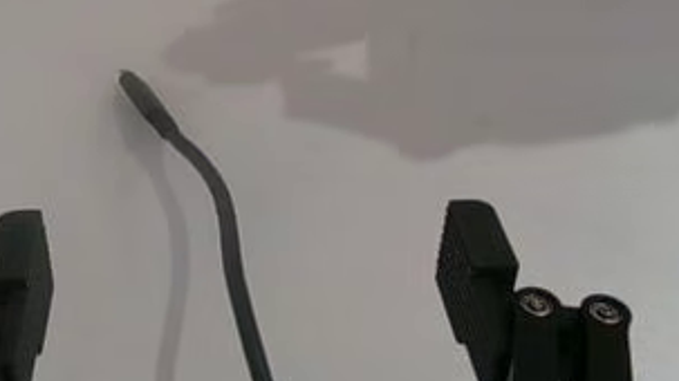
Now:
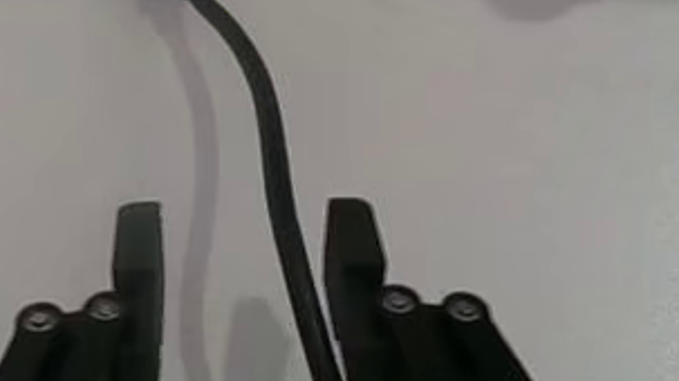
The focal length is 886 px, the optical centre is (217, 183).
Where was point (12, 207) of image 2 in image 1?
hidden
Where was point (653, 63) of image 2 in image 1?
[519, 190]
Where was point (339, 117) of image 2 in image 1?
[283, 230]
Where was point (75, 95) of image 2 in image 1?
[77, 213]
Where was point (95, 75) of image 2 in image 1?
[93, 198]
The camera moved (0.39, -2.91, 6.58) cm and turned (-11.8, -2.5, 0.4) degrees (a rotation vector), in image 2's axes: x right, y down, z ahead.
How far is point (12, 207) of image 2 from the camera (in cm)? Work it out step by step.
In image 1: hidden, so can't triangulate
Depth by eye ≈ 23.8 cm
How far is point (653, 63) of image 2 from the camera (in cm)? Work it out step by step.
In image 1: (519, 190)
Lens distortion: small
With the camera's turn undone = (519, 190) rotated by (11.8, 2.5, -0.4) degrees = (569, 1)
Parallax in x = 569 − 653 = -84 px
Pixels from centre = 569 − 217 = 352 px
Depth = (focal length × move right − pixels from centre × move ahead) / parallax = (886 × 0.39 − 352 × 6.58) / (-84) = (345.54 − 2316.16) / (-84) = -1970.62 / (-84) = 23.5 cm
